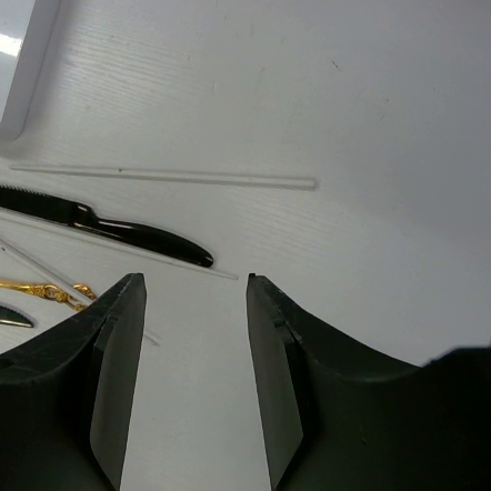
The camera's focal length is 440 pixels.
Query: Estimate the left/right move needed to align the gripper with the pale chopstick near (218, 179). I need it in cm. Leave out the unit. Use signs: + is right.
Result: +1.7
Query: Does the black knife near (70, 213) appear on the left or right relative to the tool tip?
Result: left
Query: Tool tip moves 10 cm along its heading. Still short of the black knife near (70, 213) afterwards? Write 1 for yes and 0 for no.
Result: 1
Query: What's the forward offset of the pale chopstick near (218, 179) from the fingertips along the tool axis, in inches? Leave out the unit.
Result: 6.2
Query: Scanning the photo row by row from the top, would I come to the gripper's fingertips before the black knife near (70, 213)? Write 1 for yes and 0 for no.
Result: 0
